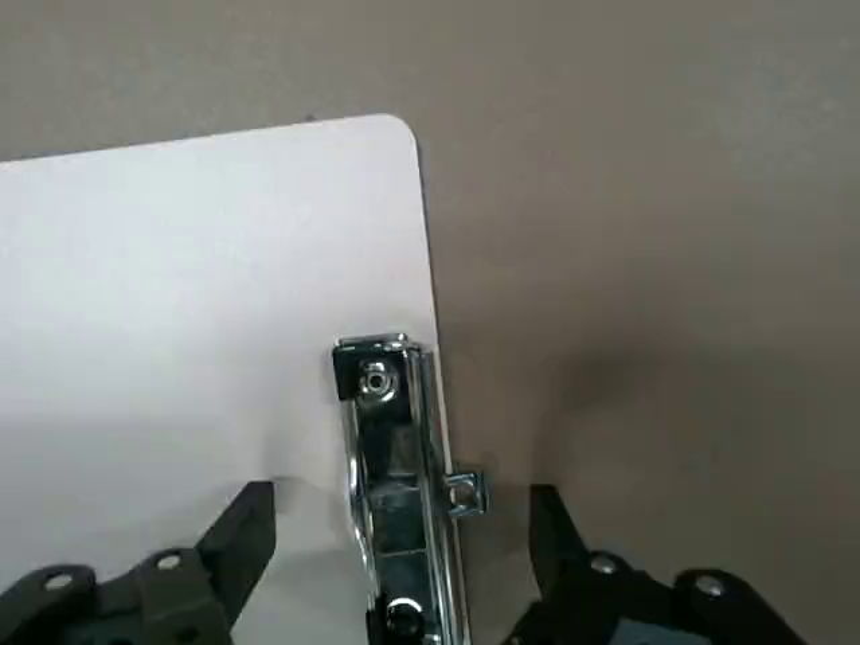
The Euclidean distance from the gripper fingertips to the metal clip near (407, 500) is 1.2 cm.
